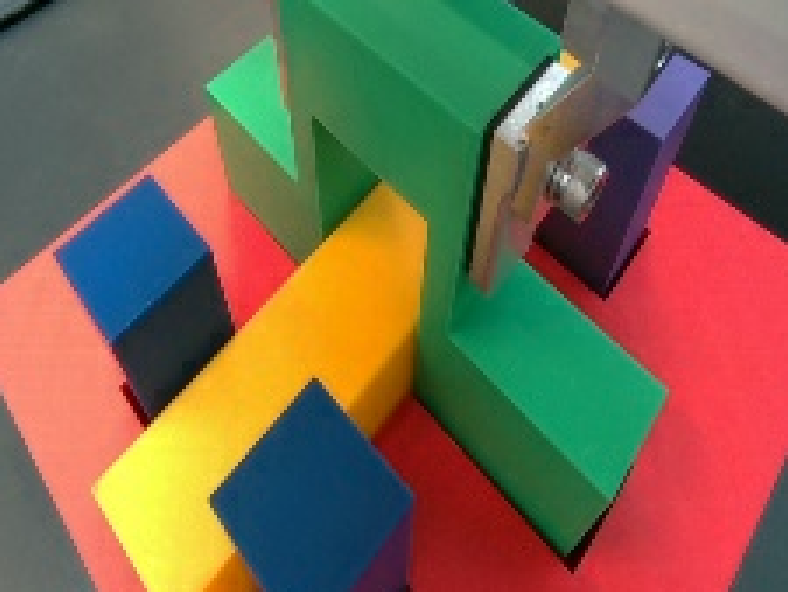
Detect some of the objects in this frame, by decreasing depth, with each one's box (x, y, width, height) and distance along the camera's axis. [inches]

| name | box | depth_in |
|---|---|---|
| purple block | [536, 56, 175, 242] | 6.3 |
| blue block | [56, 179, 179, 238] | 5.4 |

